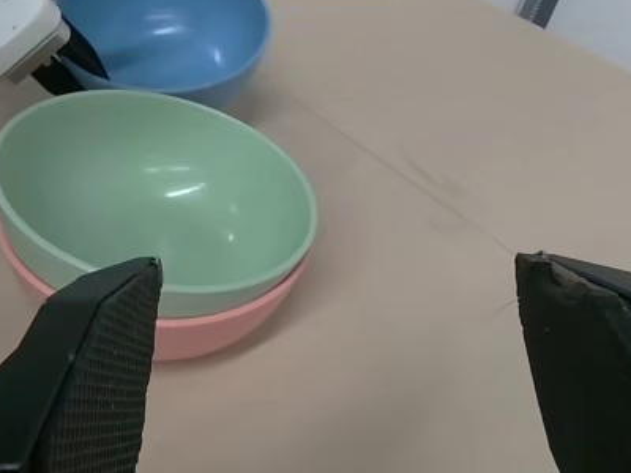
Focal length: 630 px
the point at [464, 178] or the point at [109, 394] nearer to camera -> point at [109, 394]
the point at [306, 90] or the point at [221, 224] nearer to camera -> point at [221, 224]
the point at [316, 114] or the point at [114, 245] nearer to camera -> point at [114, 245]
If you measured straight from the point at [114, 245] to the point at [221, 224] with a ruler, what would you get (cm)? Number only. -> 5.3
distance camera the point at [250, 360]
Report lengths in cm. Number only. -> 27.4
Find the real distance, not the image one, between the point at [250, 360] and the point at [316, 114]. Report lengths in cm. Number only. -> 22.2
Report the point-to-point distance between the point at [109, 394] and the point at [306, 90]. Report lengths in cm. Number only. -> 40.9
